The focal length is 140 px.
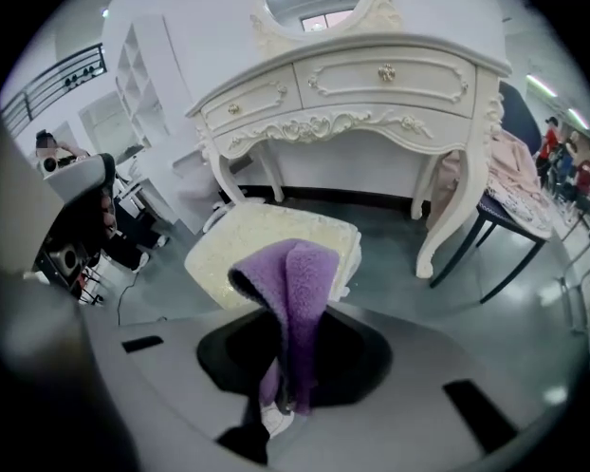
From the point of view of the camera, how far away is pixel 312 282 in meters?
0.076

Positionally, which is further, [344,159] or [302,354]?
[344,159]

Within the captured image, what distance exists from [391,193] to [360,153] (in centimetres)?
30.9

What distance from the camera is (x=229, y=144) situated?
17.24 inches

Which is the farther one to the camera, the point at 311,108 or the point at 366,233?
the point at 366,233

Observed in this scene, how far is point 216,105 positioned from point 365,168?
2.521ft

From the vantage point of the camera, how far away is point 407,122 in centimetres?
20.3

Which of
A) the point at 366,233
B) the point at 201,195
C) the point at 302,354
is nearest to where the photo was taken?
the point at 302,354

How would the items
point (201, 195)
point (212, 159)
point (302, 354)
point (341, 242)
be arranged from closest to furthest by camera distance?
point (302, 354) → point (341, 242) → point (212, 159) → point (201, 195)

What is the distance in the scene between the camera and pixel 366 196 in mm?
841

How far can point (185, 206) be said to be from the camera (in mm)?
978

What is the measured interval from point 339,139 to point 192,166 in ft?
3.591

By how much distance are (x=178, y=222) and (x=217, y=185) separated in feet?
3.613

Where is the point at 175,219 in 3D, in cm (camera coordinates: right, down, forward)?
(-138.6, -17.7, 138.2)

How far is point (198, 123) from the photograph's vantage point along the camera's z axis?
42.7 cm

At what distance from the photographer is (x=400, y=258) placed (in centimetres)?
63.1

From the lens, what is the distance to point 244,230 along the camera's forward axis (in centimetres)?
31.5

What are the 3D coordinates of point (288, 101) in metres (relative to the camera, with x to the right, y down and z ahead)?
(-0.017, -0.352, 0.288)

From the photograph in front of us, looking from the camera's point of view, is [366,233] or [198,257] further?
[366,233]

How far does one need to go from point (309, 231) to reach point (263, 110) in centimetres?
37.5

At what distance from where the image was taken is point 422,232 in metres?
0.671

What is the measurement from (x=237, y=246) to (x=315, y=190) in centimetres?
81.6

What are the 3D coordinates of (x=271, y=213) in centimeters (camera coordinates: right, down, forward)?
(-5.5, -5.4, 33.1)
